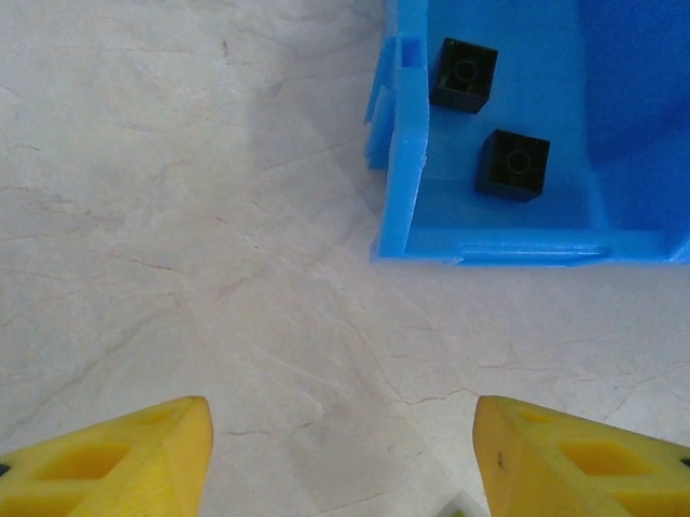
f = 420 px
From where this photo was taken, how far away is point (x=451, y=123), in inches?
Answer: Approximately 10.2 in.
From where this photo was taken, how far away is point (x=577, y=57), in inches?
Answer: Approximately 10.6 in.
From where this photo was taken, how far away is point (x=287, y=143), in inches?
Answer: Approximately 10.1 in.
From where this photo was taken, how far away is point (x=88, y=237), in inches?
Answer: Approximately 9.6 in.
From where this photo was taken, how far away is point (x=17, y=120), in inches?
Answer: Approximately 9.9 in.
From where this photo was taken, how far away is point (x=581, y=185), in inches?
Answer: Approximately 10.2 in.
